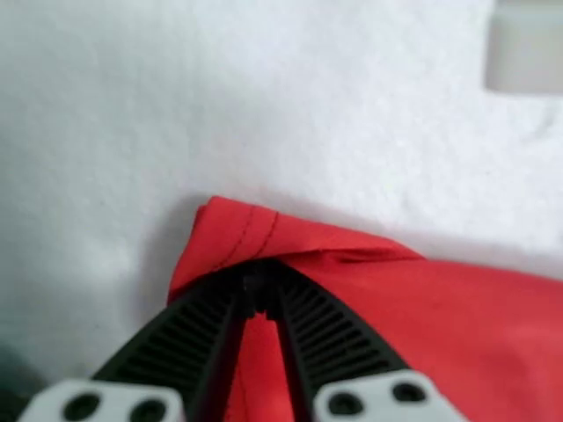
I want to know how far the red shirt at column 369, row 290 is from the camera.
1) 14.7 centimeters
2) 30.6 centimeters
1) 14.7 centimeters
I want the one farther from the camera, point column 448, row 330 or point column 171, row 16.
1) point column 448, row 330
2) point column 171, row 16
1) point column 448, row 330
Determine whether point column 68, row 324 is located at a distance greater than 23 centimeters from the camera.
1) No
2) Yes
1) No
